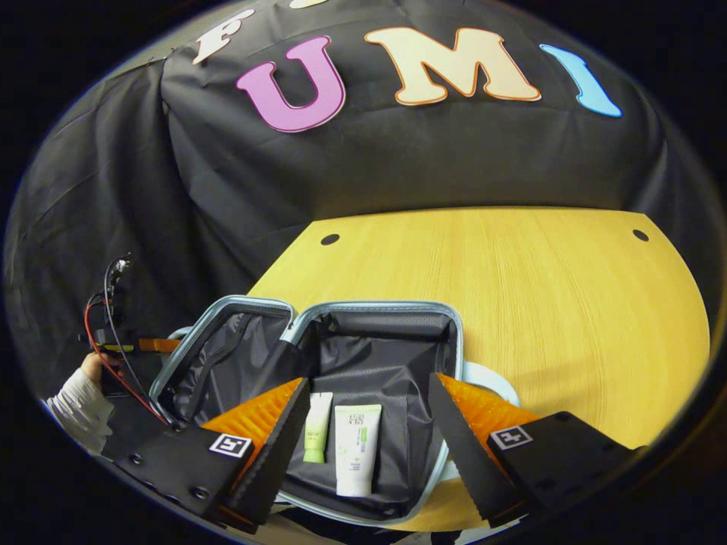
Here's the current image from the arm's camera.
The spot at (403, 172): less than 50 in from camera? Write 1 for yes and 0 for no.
1
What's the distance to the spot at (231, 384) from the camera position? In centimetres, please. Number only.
31.1
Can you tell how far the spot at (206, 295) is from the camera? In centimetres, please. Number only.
77.0
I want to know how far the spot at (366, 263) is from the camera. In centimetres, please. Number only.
51.9
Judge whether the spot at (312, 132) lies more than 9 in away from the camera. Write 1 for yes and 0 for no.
1
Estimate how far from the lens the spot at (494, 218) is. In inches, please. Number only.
21.4
